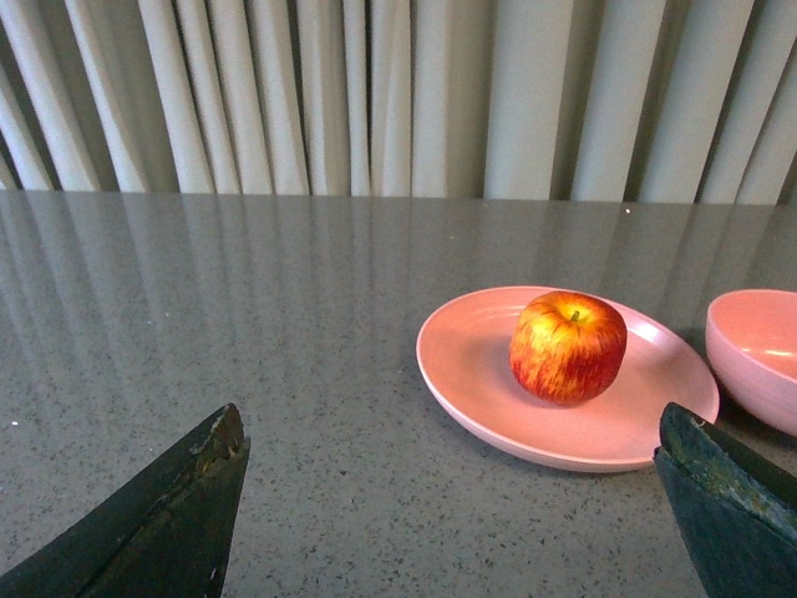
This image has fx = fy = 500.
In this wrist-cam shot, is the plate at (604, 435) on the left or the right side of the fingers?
I'd say right.

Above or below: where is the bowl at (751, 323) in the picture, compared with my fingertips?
The bowl at (751, 323) appears above the fingertips in the picture.

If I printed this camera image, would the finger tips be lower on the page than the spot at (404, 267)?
Yes.

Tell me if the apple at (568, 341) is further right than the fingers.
Yes

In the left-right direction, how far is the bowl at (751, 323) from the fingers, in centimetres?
Best guess: 25.4 cm right.

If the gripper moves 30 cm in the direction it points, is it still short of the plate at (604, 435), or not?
No

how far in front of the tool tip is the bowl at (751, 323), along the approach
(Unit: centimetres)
23.2 cm ahead.

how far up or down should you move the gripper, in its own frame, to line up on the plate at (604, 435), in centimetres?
It's 15.1 cm down in the gripper's frame.

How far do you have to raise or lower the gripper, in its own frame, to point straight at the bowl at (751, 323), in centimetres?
Shift 12.4 cm down.

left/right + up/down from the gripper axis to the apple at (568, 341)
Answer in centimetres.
Shift 9.2 cm right and 9.5 cm down.

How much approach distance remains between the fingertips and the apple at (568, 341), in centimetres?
16.5 cm in the pointing direction.

